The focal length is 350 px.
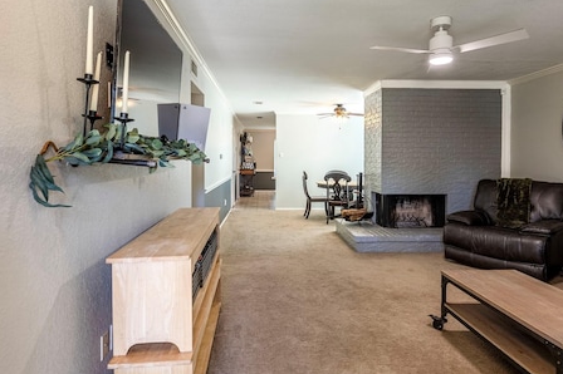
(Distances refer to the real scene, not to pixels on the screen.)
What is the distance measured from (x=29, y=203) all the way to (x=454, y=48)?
300 centimetres

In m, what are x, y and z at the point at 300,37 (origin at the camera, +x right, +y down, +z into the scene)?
(0.18, -1.41, 3.14)

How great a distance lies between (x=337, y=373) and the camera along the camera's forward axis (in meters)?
2.11

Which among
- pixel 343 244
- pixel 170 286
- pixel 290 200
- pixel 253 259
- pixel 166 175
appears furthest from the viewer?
pixel 290 200

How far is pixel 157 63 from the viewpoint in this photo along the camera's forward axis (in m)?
1.91

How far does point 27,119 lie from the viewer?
3.52 feet

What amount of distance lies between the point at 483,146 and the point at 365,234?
2253 millimetres

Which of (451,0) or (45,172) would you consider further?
(451,0)

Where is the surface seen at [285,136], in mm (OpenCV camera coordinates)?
(102, -1240, 8254)

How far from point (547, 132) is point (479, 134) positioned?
2.76 ft

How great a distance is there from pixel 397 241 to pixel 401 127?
1.67 metres

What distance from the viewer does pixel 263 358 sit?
225 centimetres

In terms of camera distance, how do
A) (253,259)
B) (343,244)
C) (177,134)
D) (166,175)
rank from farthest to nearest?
(343,244) → (253,259) → (166,175) → (177,134)

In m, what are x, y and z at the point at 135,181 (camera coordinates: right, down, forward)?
(-0.85, -0.04, 2.02)

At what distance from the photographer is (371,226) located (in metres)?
5.37

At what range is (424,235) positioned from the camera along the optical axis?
4.79 meters

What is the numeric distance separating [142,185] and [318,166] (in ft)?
21.1

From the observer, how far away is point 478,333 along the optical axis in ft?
7.22

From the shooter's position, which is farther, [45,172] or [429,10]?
[429,10]

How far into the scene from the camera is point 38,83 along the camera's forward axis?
1.12 metres

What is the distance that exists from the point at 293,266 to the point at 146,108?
2.78 m

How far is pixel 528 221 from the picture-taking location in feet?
13.5
